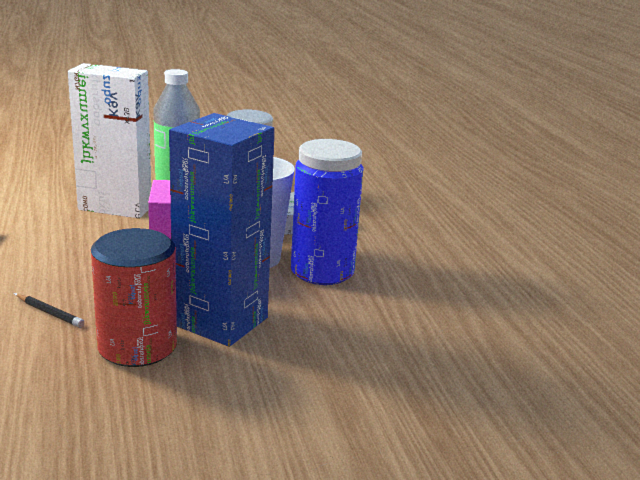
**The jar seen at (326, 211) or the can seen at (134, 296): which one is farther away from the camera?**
the jar

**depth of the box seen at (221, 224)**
738 millimeters

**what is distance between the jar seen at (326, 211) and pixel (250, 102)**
739 millimeters

